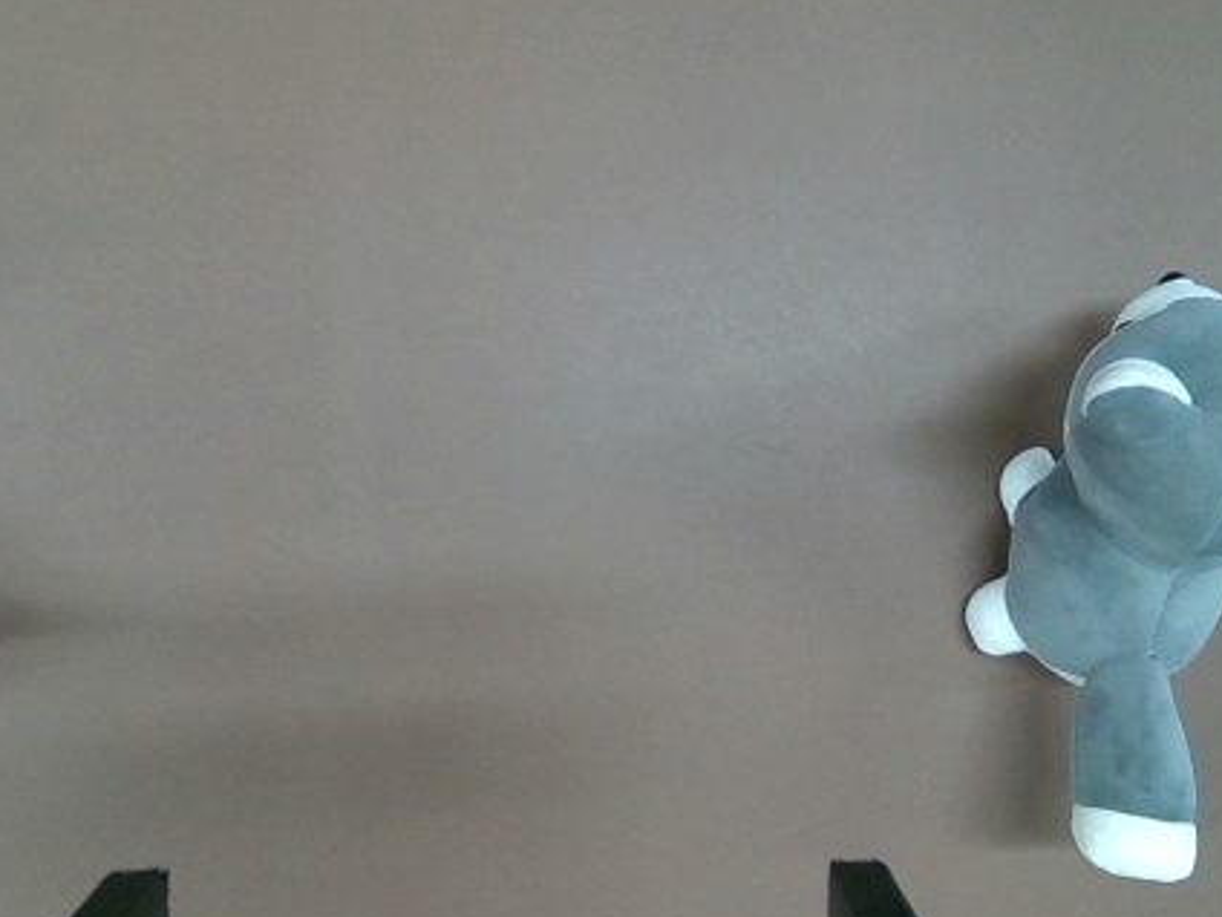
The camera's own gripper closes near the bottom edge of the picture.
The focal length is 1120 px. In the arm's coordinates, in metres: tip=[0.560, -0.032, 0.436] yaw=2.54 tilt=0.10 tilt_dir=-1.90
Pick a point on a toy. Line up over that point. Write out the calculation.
Toy: at (1217, 428)
Going straight down, the gripper lands at: (571, 574)
Gap right in the image: about 0.267 m
Gap up in the image: about 0.072 m
Image right, in the arm's axes = (cos(yaw), sin(yaw)) = (cos(2.54), sin(2.54)) = (-0.824, 0.566)
Image up, in the arm's axes = (-sin(yaw), cos(yaw)) = (-0.566, -0.824)
Move = gap right * image right + gap up * image up = 0.267 * (-0.824, 0.566) + 0.072 * (-0.566, -0.824) = (-0.261, 0.092) m
New position = tip + move = (0.560, -0.032) + (-0.261, 0.092) = (0.299, 0.060) m
Length of the move = sqrt((-0.261)^2 + 0.092^2) = 0.277 m
Lined up before moving (within 0.02 m)? 0.277 >= 0.02, so no
